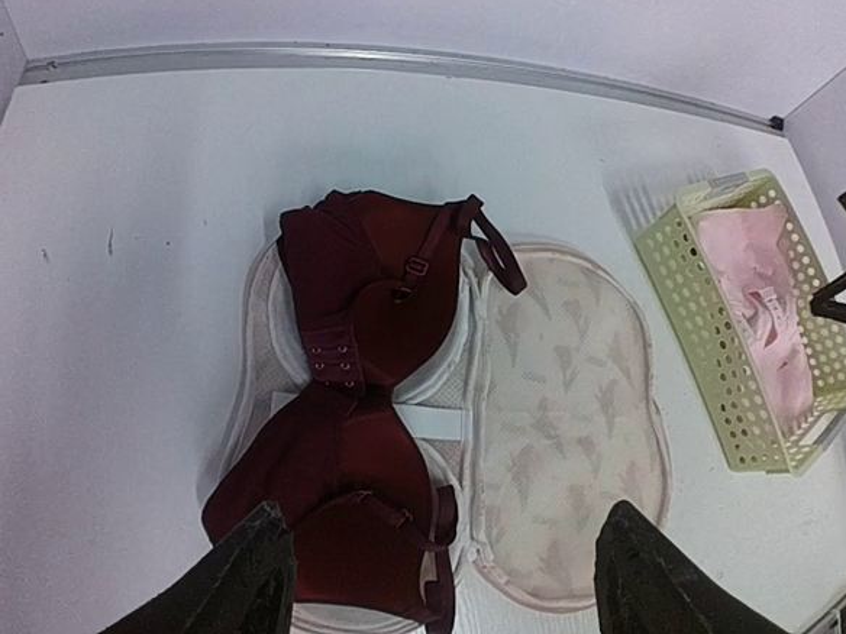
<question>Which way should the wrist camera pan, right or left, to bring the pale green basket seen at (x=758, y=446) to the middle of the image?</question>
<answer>right</answer>
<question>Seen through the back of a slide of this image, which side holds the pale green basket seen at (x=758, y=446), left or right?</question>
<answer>left</answer>
